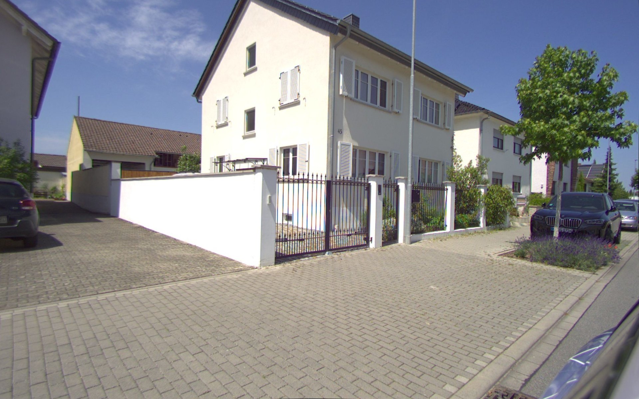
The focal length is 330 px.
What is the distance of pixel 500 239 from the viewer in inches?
429

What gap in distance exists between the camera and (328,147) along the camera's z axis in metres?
11.3

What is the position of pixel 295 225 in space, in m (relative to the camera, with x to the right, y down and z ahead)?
(-0.75, 1.08, 12.25)

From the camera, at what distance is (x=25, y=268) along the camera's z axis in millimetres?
5647

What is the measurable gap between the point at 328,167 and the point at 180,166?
50.7 feet

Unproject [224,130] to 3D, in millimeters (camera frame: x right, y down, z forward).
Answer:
(-4588, -3174, 16792)

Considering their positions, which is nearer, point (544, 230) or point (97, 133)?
point (544, 230)

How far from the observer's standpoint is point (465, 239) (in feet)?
34.5

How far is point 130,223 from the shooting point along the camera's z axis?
40.2 ft

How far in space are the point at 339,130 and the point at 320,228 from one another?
3.37 m

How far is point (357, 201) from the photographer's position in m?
12.4

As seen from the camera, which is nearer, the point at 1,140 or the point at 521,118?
the point at 521,118

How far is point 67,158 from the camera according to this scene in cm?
2945

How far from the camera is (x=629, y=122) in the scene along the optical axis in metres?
7.81

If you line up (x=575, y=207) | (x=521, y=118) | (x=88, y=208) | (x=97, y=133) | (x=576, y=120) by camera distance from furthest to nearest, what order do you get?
(x=97, y=133)
(x=88, y=208)
(x=575, y=207)
(x=521, y=118)
(x=576, y=120)

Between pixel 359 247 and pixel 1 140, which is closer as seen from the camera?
pixel 359 247

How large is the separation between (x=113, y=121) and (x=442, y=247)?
28944 millimetres

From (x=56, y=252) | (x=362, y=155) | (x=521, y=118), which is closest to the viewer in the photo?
(x=56, y=252)

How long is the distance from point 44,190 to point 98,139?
14.6 metres

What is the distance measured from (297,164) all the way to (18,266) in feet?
27.1

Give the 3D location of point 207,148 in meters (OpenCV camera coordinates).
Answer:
(-5.95, -2.52, 18.30)

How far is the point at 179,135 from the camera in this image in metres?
31.0

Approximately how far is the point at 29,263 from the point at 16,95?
9.95 metres
